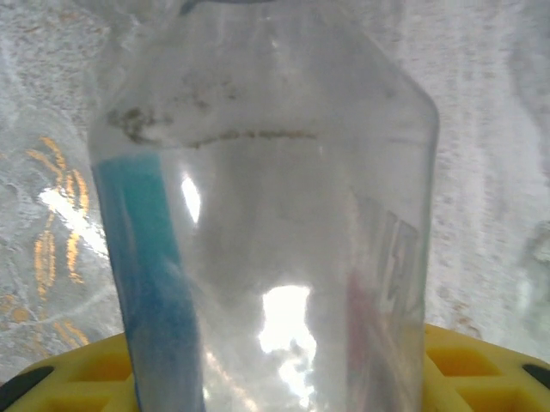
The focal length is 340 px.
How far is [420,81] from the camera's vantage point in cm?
13.5

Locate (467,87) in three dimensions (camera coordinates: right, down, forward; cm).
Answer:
(7.9, -5.0, 14.0)

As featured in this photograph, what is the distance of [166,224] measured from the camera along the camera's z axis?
5.5 cm

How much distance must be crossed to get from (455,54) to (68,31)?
0.464ft

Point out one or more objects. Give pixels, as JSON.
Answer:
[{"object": "clear plastic bottle", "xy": [259, 215]}]

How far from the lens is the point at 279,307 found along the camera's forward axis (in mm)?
55

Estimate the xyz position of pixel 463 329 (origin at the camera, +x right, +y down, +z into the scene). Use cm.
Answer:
(9.2, 6.1, 16.7)

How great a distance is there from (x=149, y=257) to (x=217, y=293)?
0.043 ft

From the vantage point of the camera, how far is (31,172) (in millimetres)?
112

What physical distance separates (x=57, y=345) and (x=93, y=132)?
82 millimetres

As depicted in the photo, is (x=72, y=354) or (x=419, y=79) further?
(x=419, y=79)

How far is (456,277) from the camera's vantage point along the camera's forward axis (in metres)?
0.16

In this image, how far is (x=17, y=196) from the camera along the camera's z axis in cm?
11.3

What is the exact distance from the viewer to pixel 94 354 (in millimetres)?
68

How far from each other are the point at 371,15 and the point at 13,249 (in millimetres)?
154

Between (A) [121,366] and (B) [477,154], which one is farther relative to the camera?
(B) [477,154]

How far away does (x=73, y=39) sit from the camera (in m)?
0.11

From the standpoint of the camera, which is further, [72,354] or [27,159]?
[27,159]
